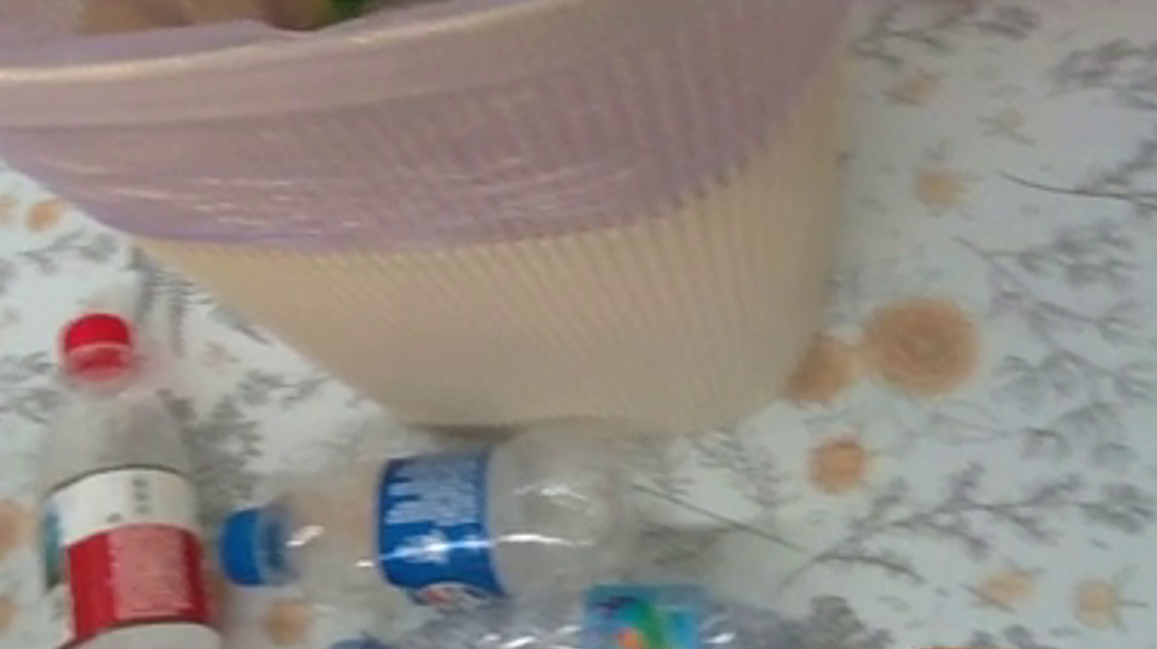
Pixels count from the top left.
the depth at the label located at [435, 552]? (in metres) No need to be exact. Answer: 0.42 metres
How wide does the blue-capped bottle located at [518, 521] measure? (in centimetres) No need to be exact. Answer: 5 centimetres
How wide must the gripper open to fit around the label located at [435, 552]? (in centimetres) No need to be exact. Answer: 4 centimetres
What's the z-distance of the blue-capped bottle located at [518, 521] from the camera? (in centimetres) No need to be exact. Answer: 42 centimetres
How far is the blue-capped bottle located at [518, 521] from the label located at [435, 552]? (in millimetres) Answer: 31 millimetres
